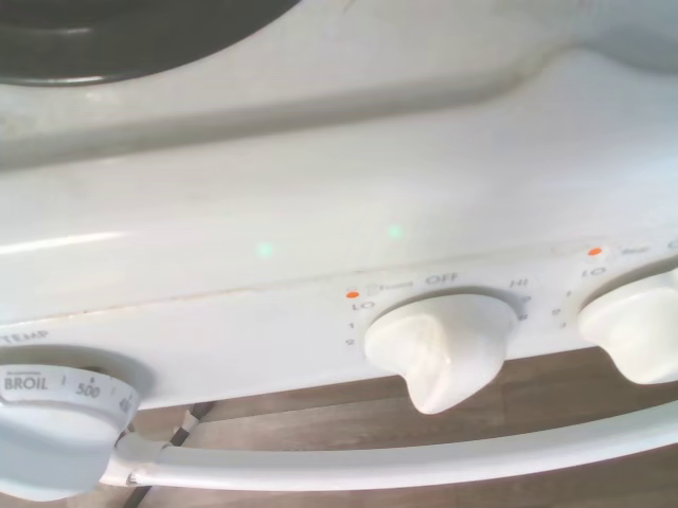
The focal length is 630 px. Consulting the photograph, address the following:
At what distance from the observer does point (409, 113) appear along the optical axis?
15.6 centimetres

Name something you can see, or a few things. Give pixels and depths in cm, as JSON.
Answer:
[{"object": "oven-temperature knob", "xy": [53, 434], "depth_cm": 19.4}, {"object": "door handle", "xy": [372, 467], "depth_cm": 29.4}]

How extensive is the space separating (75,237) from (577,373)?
1030mm

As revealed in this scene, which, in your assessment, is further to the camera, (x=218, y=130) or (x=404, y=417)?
(x=404, y=417)

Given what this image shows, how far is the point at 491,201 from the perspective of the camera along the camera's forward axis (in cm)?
15.9

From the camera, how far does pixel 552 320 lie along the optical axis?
8.68 inches

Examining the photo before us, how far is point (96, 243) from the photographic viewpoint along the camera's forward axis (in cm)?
15.7

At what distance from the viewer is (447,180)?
155 millimetres

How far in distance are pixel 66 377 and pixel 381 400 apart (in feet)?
2.99

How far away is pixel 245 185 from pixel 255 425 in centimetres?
96.9

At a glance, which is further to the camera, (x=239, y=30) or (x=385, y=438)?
(x=385, y=438)

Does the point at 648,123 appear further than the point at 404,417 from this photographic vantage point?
No

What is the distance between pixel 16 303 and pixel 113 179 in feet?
0.15

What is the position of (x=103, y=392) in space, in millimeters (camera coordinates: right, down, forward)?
(-75, 41, 196)

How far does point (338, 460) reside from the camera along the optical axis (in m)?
0.30

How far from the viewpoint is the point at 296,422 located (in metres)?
1.06

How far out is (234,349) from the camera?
0.687ft

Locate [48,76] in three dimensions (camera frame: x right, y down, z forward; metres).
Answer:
(-0.077, -0.047, 0.165)
